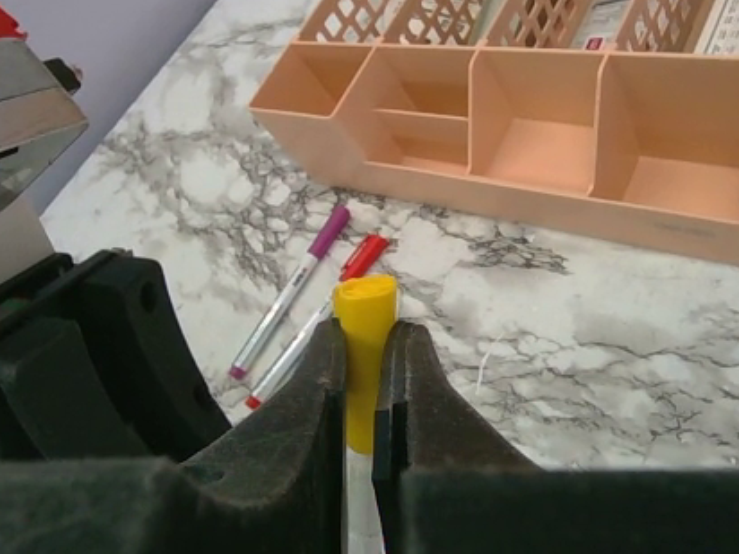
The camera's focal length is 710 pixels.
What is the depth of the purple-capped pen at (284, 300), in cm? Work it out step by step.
Physical span ≈ 14.0 cm
Edge pixels: (233, 377), (345, 209)
Apparent span = sqrt((345 - 233)^2 + (377 - 209)^2) = 202 px
Distance from the camera = focal length * physical span / apparent span = 710 * 14.0 / 202 = 49.2 cm
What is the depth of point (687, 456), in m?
0.331
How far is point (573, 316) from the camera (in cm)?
39.6
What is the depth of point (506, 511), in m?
0.033
